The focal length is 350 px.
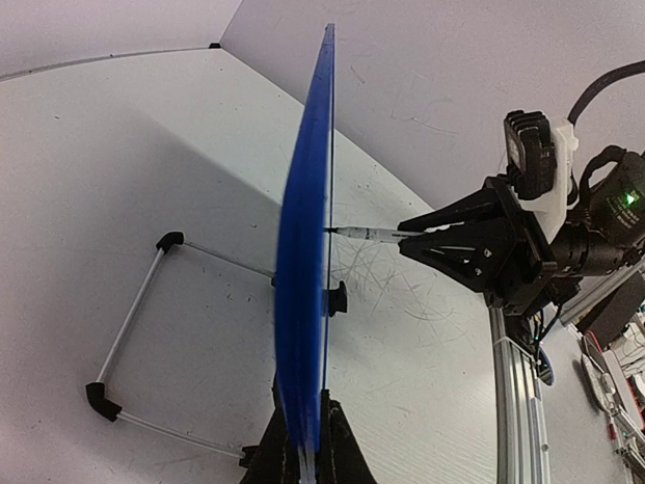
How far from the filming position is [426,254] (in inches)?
10.02

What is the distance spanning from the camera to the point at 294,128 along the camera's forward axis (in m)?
0.568

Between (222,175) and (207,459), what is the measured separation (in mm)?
287

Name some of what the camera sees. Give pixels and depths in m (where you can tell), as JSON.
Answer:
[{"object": "wire stand", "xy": [136, 305]}, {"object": "board", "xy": [302, 281], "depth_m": 0.051}]

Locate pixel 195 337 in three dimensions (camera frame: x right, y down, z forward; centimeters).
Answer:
(-8.9, 6.8, 23.4)

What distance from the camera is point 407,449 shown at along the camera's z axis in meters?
0.266

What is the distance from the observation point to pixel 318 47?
2.113 feet

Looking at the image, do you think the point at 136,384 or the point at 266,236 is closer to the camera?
the point at 136,384

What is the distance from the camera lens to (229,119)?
46.4 cm

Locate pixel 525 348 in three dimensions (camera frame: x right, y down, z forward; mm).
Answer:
(328, 173, 491)

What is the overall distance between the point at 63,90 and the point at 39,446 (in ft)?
1.209

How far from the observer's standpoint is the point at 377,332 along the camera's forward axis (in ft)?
1.138

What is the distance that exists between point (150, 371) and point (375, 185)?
478 mm

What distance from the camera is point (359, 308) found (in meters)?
0.357

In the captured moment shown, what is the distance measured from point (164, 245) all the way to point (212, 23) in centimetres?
58.4

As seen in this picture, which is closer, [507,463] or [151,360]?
[151,360]

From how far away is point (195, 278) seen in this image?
26.7 centimetres
